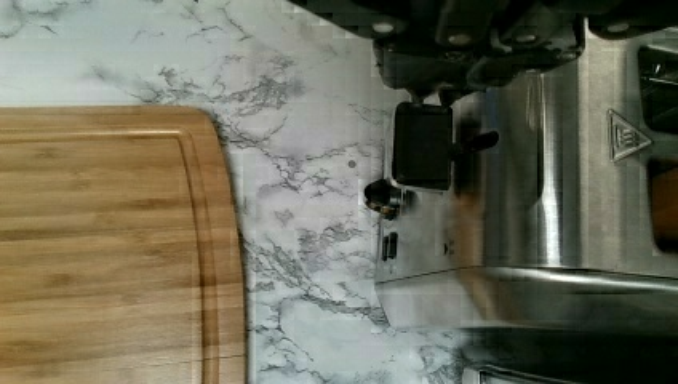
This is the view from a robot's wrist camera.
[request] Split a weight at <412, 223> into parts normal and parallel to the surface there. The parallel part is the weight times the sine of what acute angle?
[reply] around 89°
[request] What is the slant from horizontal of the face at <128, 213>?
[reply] around 1°
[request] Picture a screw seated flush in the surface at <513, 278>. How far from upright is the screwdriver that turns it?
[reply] around 49°
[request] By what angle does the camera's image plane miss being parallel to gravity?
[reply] around 73°
